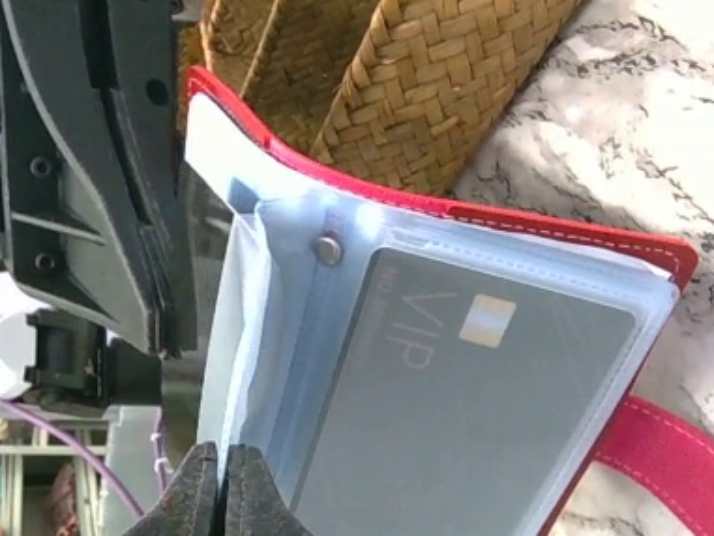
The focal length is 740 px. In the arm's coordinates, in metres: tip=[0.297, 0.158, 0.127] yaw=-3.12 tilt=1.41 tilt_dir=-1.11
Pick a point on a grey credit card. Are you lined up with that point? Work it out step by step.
Grey credit card: at (471, 377)
Where the gripper would land if lowered vertically: (392, 463)
Error right in the picture: about 0.020 m
Error up in the picture: about 0.016 m
Picture right, in the arm's axes = (cos(yaw), sin(yaw)) = (cos(-3.12), sin(-3.12)) = (-1.000, -0.022)
Picture up, in the arm's axes = (-sin(yaw), cos(yaw)) = (0.022, -1.000)
Move = error right * picture right + error up * picture up = 0.020 * (-1.000, -0.022) + 0.016 * (0.022, -1.000) = (-0.020, -0.016) m
New position = tip + move = (0.297, 0.158) + (-0.020, -0.016) = (0.277, 0.142) m
Length of the move = sqrt((-0.020)^2 + (-0.016)^2) = 0.026 m
Lined up (within 0.02 m)? 0.026 >= 0.02, so no
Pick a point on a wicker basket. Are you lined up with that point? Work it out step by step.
Wicker basket: at (379, 30)
Where the gripper would land if lowered vertically: (392, 463)
Error right in the picture: about -0.019 m
Error up in the picture: about 0.128 m
Picture right, in the arm's axes = (cos(yaw), sin(yaw)) = (cos(-3.12), sin(-3.12)) = (-1.000, -0.022)
Picture up, in the arm's axes = (-sin(yaw), cos(yaw)) = (0.022, -1.000)
Move = error right * picture right + error up * picture up = -0.019 * (-1.000, -0.022) + 0.128 * (0.022, -1.000) = (0.022, -0.128) m
New position = tip + move = (0.297, 0.158) + (0.022, -0.128) = (0.319, 0.030) m
Length of the move = sqrt(0.022^2 + (-0.128)^2) = 0.130 m
Lined up (within 0.02 m)? 0.130 >= 0.02, so no
